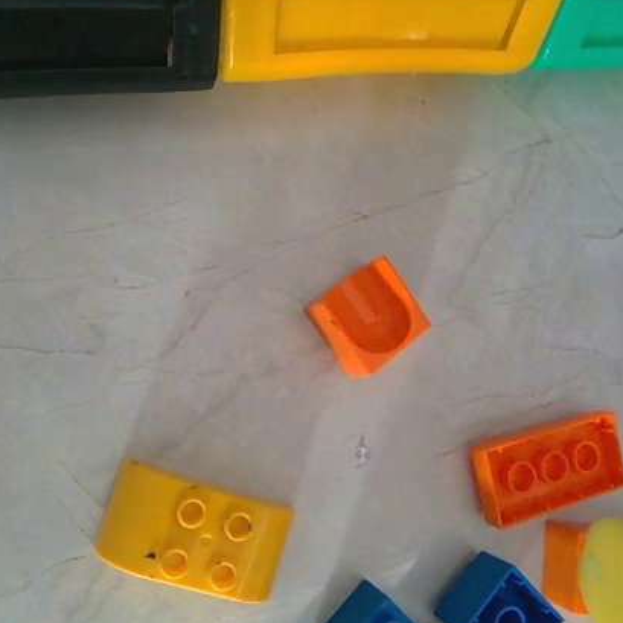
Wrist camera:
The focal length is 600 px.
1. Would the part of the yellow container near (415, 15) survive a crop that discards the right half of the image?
No
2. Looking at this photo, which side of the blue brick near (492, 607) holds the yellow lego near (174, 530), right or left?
Left
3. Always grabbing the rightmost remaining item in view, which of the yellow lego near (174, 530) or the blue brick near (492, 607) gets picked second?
The yellow lego
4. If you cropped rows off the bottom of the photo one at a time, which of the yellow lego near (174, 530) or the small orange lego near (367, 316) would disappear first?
The yellow lego
